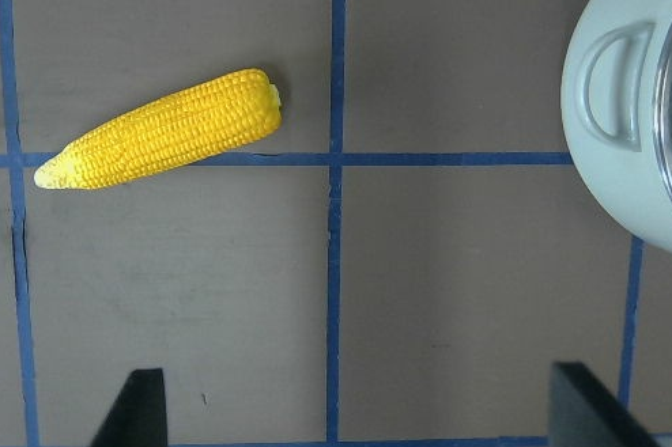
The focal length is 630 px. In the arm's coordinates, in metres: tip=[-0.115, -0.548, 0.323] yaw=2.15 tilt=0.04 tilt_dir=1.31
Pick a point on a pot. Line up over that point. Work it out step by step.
Pot: at (648, 74)
Going straight down, the gripper lands at: (307, 172)
Gap right in the image ~ 0.183 m
Gap up in the image ~ 0.074 m
Image right, in the arm's axes = (cos(yaw), sin(yaw)) = (cos(2.15), sin(2.15)) = (-0.547, 0.837)
Image up, in the arm's axes = (-sin(yaw), cos(yaw)) = (-0.837, -0.547)
Move = gap right * image right + gap up * image up = 0.183 * (-0.547, 0.837) + 0.074 * (-0.837, -0.547) = (-0.162, 0.113) m
New position = tip + move = (-0.115, -0.548) + (-0.162, 0.113) = (-0.277, -0.435) m
Length of the move = sqrt((-0.162)**2 + 0.113**2) = 0.198 m
Already lined up (within 0.02 m)? 0.198 >= 0.02, so no
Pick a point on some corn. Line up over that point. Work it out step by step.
Corn: at (227, 112)
Going straight down, the gripper lands at: (307, 172)
Gap right in the image ~ -0.055 m
Gap up in the image ~ 0.050 m
Image right, in the arm's axes = (cos(yaw), sin(yaw)) = (cos(2.15), sin(2.15)) = (-0.547, 0.837)
Image up, in the arm's axes = (-sin(yaw), cos(yaw)) = (-0.837, -0.547)
Move = gap right * image right + gap up * image up = -0.055 * (-0.547, 0.837) + 0.050 * (-0.837, -0.547) = (-0.012, -0.073) m
New position = tip + move = (-0.115, -0.548) + (-0.012, -0.073) = (-0.127, -0.621) m
Length of the move = sqrt((-0.012)**2 + (-0.073)**2) = 0.074 m
Already lined up (within 0.02 m)? 0.074 >= 0.02, so no
